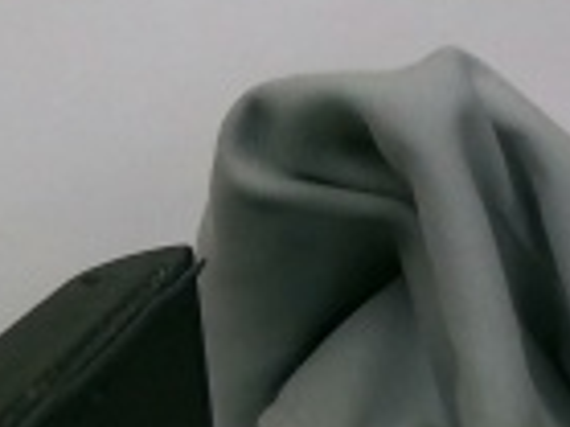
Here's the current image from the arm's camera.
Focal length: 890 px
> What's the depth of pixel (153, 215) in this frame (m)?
About 0.325 m from the camera.
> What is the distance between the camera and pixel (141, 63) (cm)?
I'd estimate 36.9 cm.
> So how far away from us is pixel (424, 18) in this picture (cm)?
I'd estimate 38.1 cm.
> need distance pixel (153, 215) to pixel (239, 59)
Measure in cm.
Straight line: 8.1 cm.
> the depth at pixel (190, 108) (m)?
The depth is 0.354 m.
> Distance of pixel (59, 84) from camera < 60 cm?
yes
